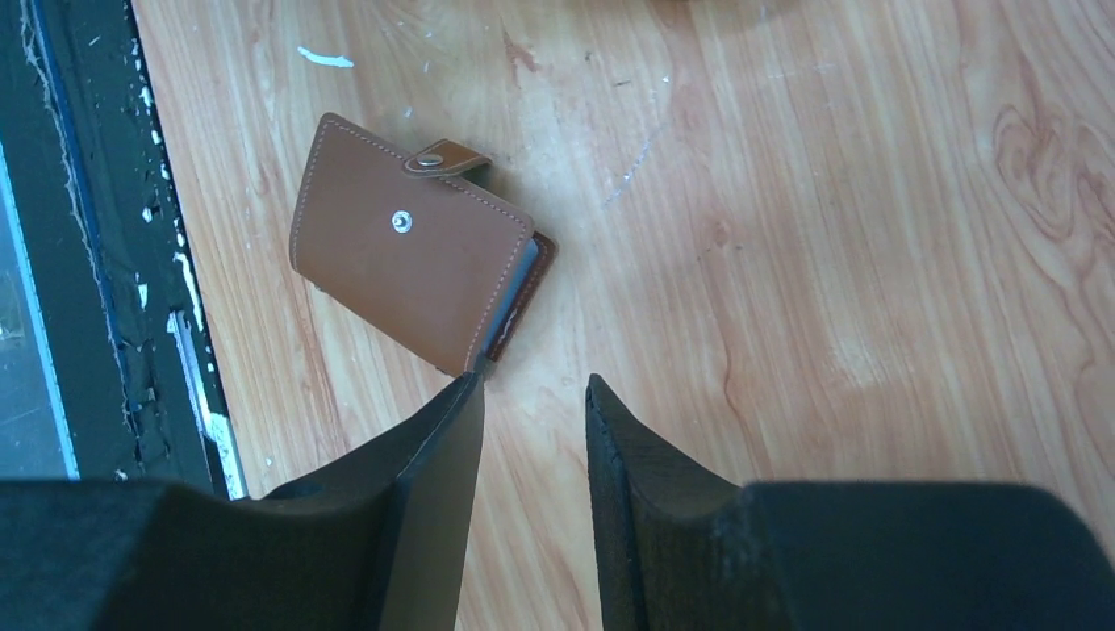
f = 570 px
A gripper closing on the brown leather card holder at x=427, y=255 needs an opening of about four inches.
